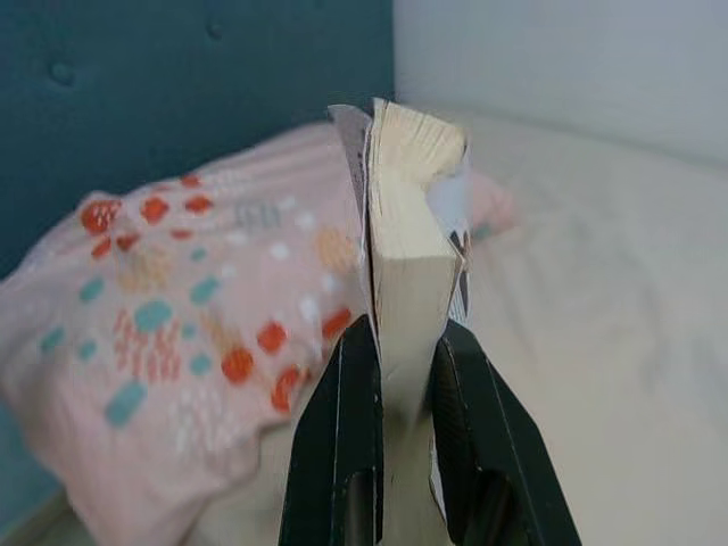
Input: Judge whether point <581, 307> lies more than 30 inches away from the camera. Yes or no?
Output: no
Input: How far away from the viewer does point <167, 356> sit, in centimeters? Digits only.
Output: 39.2
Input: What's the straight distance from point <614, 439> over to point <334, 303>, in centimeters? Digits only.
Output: 28.8
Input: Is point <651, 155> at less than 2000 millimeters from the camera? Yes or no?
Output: yes
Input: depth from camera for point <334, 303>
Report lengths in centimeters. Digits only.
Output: 46.0
